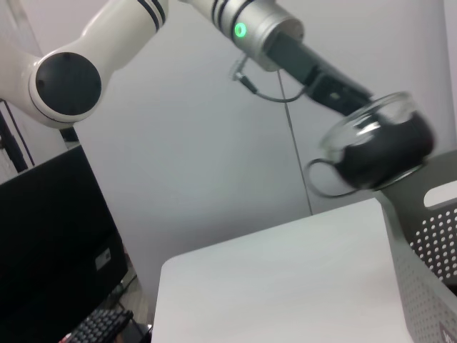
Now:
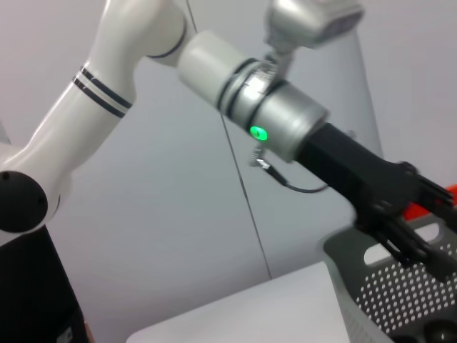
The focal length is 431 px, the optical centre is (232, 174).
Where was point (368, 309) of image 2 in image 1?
[421, 255]
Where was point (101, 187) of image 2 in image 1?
[137, 111]
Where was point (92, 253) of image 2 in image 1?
[129, 179]
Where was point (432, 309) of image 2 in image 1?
out of view
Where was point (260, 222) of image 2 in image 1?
[304, 156]
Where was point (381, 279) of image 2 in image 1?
[440, 224]
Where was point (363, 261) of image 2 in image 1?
[422, 202]
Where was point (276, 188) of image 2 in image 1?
[324, 119]
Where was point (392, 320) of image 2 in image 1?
[447, 268]
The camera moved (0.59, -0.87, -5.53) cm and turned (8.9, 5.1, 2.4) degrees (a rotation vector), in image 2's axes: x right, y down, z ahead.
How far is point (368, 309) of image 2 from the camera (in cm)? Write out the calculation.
Same point in image 1: (421, 255)
Lens distortion: small
Without the rotation = (421, 255) rotated by (-8.9, -5.1, -2.4) degrees = (388, 315)
Disparity in x = 388 - 368 = 20 px
Pixels from centre = 388 - 232 = 156 px
Depth = (focal length · move right - pixels from centre · move ahead) / disparity = (431 · 0.59 - 156 · (-5.53)) / 20 = (254.29 - (-862.68)) / 20 = 1116.97 / 20 = 55.8 cm
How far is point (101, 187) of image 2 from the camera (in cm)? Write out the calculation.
Same point in image 1: (137, 111)
Lens distortion: small
Without the rotation = (137, 111) rotated by (-8.9, -5.1, -2.4) degrees = (96, 183)
Disparity in x = 96 - 101 = -5 px, too small to triangulate
Estimated depth ≈ 87.4 cm
